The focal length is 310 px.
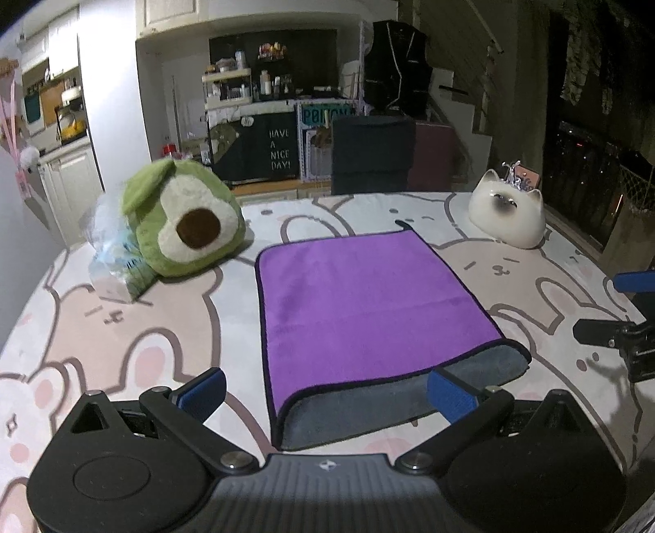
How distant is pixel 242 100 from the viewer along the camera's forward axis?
159.6 cm

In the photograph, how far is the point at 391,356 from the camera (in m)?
0.316

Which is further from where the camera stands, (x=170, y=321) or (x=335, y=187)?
(x=335, y=187)

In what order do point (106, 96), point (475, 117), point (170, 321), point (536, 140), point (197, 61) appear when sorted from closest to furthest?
point (170, 321), point (106, 96), point (197, 61), point (475, 117), point (536, 140)

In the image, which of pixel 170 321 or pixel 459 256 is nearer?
pixel 170 321

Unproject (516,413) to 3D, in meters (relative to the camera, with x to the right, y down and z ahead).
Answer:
(0.064, 0.038, 0.083)

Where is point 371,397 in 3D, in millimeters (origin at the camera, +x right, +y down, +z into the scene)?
(40, 87, 263)

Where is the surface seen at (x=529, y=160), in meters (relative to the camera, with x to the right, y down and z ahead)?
(1.909, -1.316, 2.187)

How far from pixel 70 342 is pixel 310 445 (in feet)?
1.204

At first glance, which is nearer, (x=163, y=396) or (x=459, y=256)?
(x=163, y=396)

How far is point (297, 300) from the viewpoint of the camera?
37.9 cm

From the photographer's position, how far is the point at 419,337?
1.103ft

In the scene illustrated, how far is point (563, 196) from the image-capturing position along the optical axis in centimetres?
206.7

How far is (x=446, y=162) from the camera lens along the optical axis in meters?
1.851

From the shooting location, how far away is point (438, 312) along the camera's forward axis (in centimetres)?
36.5

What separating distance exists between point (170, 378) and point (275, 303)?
0.156 metres

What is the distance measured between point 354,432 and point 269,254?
0.978 ft

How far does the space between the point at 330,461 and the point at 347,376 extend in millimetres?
241

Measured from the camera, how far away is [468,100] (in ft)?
5.662

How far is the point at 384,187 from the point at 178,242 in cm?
108.7

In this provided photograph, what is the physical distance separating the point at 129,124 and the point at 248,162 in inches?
35.03

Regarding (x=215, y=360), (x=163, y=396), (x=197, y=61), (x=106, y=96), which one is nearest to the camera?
(x=163, y=396)

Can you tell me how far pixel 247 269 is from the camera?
0.438m
